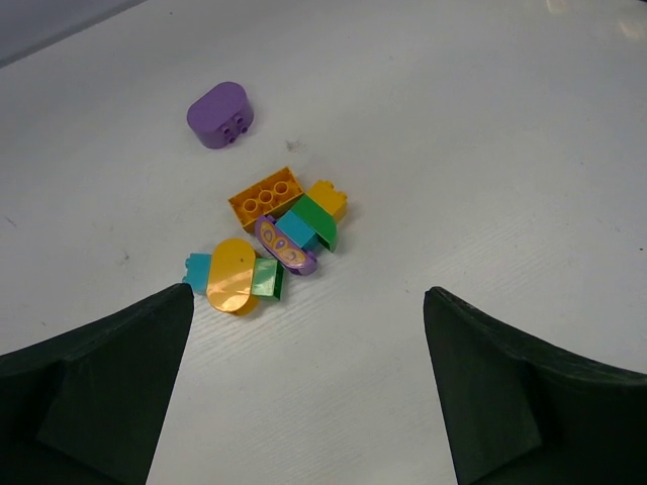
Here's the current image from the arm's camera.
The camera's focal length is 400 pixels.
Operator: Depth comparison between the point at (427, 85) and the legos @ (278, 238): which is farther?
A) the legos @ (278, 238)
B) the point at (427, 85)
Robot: B
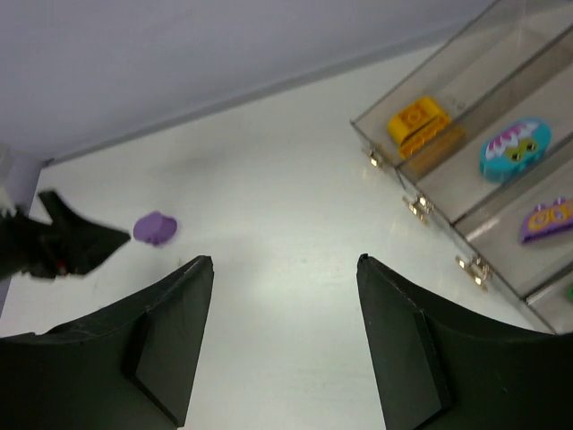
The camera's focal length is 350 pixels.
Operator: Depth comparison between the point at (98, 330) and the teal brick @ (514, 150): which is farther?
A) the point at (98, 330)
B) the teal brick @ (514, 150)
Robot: B
